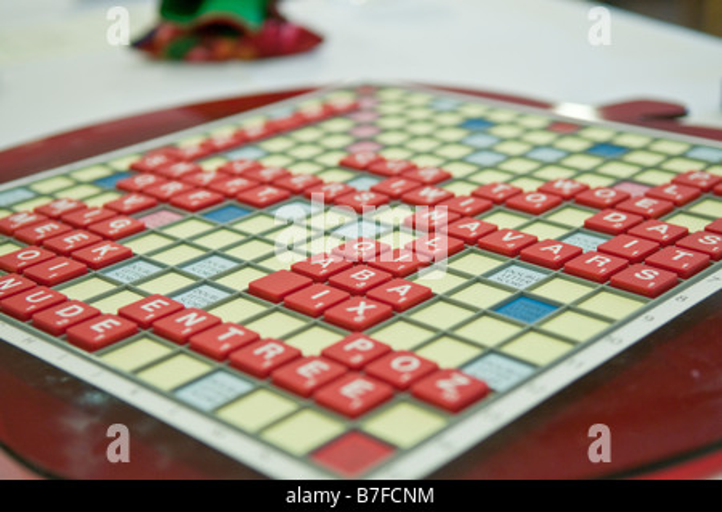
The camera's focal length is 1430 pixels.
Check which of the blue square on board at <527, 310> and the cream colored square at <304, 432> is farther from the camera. blue square on board
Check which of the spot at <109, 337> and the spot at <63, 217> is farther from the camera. spot at <63, 217>
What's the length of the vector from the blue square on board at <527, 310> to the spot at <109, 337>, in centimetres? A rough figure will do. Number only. 15
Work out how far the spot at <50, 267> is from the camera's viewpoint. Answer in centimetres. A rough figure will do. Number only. 56
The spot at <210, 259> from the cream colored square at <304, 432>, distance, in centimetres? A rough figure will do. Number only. 15
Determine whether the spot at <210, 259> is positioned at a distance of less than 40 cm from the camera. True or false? false
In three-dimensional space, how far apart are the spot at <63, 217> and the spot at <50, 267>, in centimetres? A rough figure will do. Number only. 6
